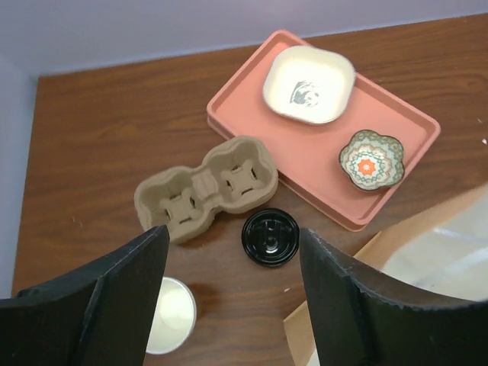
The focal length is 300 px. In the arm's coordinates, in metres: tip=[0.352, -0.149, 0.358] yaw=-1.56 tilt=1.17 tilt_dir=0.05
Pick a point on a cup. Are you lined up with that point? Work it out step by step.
Cup: pixel (175, 314)
Going straight down, the gripper lands at: (258, 269)
Offset right in the picture ≈ -0.100 m
Offset up in the picture ≈ -0.059 m
Picture right, in the arm's axes = (cos(yaw), sin(yaw)) = (cos(-1.56), sin(-1.56)) = (0.011, -1.000)
Picture up, in the arm's axes = (-sin(yaw), cos(yaw)) = (1.000, 0.011)
Move = offset right × picture right + offset up × picture up = -0.100 × (0.011, -1.000) + (-0.059) × (1.000, 0.011) = (-0.060, 0.099) m
Target = tip + move = (0.352, -0.149) + (-0.060, 0.099) = (0.292, -0.050) m
Length of the move = √((-0.060)² + 0.099²) = 0.116 m
Lined up (within 0.02 m)? 0.116 ≥ 0.02, so no
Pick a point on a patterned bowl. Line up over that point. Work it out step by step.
Patterned bowl: pixel (371, 158)
Going straight down, the gripper lands at: (258, 269)
Offset right in the picture ≈ 0.189 m
Offset up in the picture ≈ 0.173 m
Picture right, in the arm's axes = (cos(yaw), sin(yaw)) = (cos(-1.56), sin(-1.56)) = (0.011, -1.000)
Picture up, in the arm's axes = (-sin(yaw), cos(yaw)) = (1.000, 0.011)
Move = offset right × picture right + offset up × picture up = 0.189 × (0.011, -1.000) + 0.173 × (1.000, 0.011) = (0.175, -0.187) m
Target = tip + move = (0.352, -0.149) + (0.175, -0.187) = (0.527, -0.336) m
Length of the move = √(0.175² + (-0.187)²) = 0.256 m
Lined up before the move (within 0.02 m)? 0.256 ≥ 0.02, so no
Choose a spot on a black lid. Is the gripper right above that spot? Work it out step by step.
Black lid: pixel (270, 236)
Going straight down, the gripper lands at: (258, 269)
Offset right in the picture ≈ 0.020 m
Offset up in the picture ≈ 0.049 m
Picture right, in the arm's axes = (cos(yaw), sin(yaw)) = (cos(-1.56), sin(-1.56)) = (0.011, -1.000)
Picture up, in the arm's axes = (-sin(yaw), cos(yaw)) = (1.000, 0.011)
Move = offset right × picture right + offset up × picture up = 0.020 × (0.011, -1.000) + 0.049 × (1.000, 0.011) = (0.049, -0.019) m
Target = tip + move = (0.352, -0.149) + (0.049, -0.019) = (0.401, -0.168) m
Length of the move = √(0.049² + (-0.019)²) = 0.053 m
Lined up (within 0.02 m)? 0.053 ≥ 0.02, so no
